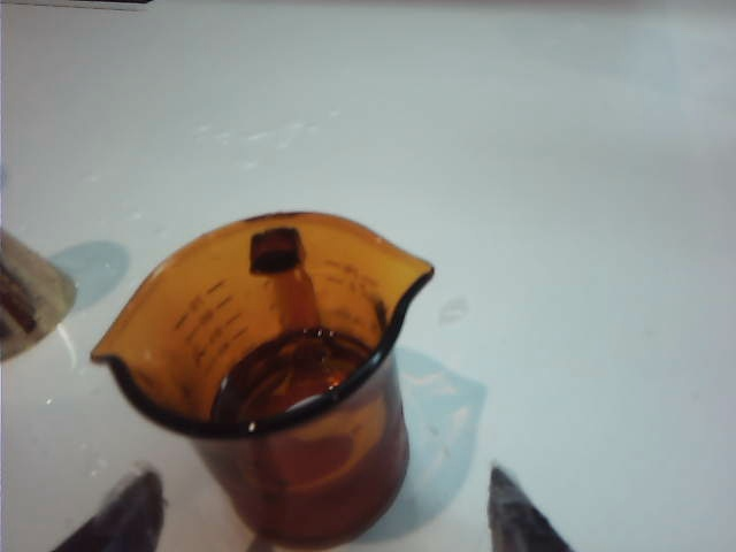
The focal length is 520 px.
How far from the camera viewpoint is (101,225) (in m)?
0.243

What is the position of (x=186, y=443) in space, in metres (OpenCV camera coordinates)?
(-0.056, 0.050, 0.156)

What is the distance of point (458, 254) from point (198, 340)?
106 mm

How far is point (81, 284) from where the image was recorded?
0.704ft

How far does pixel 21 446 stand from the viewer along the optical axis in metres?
0.162

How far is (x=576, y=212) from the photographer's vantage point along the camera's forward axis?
0.210 metres

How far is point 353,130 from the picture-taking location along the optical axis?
27.8 cm

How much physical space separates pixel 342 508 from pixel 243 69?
31.3 cm

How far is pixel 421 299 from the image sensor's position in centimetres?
18.6

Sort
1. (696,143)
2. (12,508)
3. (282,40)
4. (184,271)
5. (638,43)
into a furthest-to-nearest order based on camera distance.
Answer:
(282,40)
(638,43)
(696,143)
(12,508)
(184,271)

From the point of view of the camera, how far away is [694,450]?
0.449 feet

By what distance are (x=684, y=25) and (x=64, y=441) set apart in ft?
1.266

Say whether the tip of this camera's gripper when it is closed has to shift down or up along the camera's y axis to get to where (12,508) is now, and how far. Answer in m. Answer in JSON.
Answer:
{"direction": "down", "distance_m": 0.029}

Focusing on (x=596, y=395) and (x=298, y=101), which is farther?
(x=298, y=101)

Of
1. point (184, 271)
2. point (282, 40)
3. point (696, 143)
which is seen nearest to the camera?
point (184, 271)

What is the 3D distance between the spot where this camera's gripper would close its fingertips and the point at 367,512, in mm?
43

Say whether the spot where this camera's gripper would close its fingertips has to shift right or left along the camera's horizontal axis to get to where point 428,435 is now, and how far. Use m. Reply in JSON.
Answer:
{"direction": "right", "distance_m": 0.024}

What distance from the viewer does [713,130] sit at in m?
0.239

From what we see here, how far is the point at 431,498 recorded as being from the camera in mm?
136

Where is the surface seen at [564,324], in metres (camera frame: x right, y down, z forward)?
(0.062, 0.017, 0.171)

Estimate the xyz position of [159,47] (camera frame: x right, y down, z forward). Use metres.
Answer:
(-0.166, -0.175, 0.406)

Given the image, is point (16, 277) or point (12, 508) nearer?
point (12, 508)

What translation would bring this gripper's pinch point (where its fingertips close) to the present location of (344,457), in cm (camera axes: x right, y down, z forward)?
(0.2, 0.2, 1.6)

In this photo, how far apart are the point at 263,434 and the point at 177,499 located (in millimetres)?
74

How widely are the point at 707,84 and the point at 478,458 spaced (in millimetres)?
241

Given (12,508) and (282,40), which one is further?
(282,40)

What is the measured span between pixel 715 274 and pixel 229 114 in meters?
0.258
